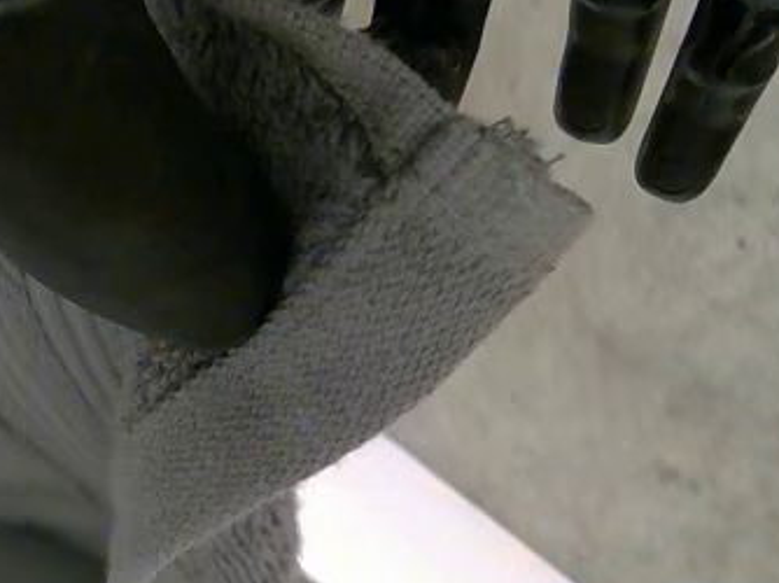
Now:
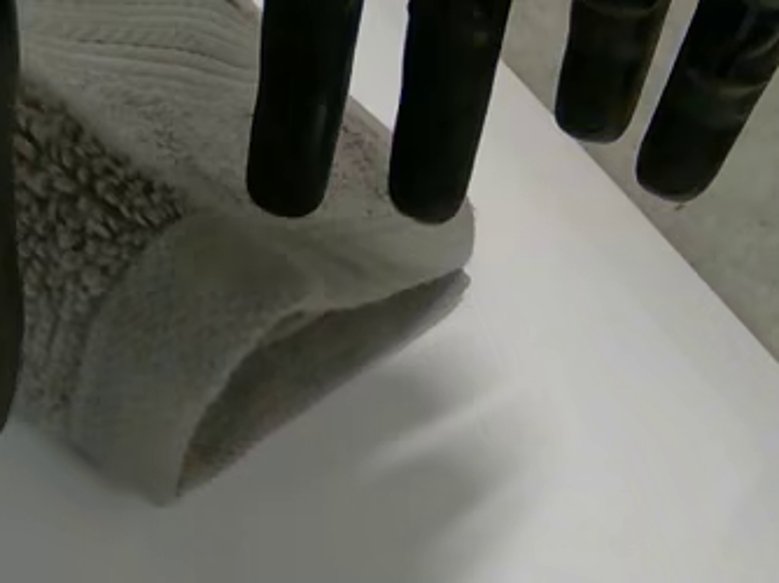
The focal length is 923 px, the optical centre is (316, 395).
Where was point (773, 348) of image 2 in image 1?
out of view
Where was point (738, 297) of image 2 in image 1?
out of view
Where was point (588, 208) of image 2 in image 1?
out of view
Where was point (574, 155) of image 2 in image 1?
[485, 531]
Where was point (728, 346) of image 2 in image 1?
out of view
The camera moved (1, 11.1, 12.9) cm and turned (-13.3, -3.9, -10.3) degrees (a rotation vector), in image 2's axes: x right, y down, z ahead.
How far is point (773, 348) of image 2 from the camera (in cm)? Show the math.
Same point in image 1: out of view, so can't triangulate
Estimated depth ≈ 54.1 cm
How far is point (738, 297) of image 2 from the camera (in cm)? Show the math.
Same point in image 1: out of view, so can't triangulate
Estimated depth ≈ 54.6 cm
